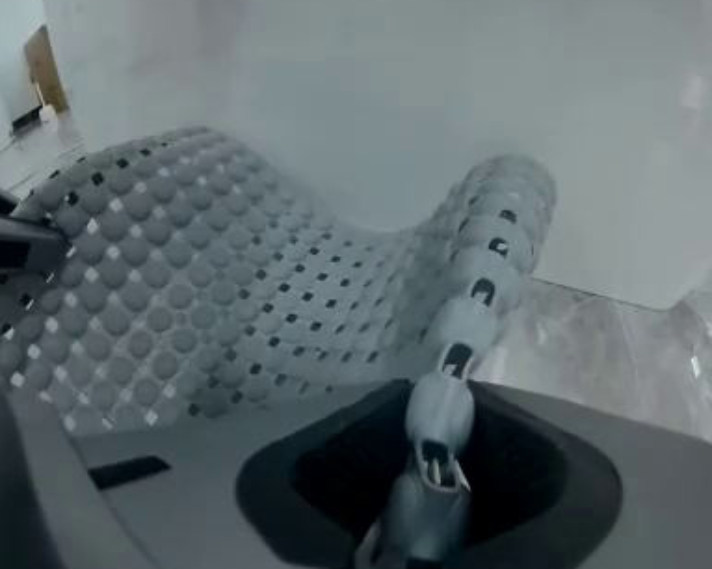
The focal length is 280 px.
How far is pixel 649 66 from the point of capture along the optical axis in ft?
0.32

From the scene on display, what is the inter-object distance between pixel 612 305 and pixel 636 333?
0.158ft

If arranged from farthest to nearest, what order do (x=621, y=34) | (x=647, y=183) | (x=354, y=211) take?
(x=354, y=211), (x=647, y=183), (x=621, y=34)

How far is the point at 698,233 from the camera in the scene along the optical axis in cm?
15.7

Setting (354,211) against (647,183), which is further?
(354,211)

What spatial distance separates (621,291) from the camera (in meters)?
0.25

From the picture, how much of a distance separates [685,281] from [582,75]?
307 millimetres

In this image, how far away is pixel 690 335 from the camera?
20.8cm

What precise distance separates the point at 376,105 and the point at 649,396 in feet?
1.39

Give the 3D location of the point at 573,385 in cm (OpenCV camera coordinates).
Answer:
(20.7, 11.1, 21.9)

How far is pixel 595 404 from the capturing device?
203 millimetres

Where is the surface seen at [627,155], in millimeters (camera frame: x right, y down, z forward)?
(237, -113, 155)

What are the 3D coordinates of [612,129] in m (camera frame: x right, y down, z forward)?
(0.213, -0.132, 0.148)

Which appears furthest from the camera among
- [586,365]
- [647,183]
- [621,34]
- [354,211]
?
[354,211]

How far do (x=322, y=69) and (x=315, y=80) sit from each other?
0.01 m

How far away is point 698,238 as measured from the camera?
0.16 meters

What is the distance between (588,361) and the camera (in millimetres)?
230

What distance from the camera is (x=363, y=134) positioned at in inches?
10.46

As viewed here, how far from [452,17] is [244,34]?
0.22 meters

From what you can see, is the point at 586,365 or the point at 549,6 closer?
the point at 549,6

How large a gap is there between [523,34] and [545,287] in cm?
28.2

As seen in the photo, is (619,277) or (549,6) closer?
(549,6)

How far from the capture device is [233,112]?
315mm
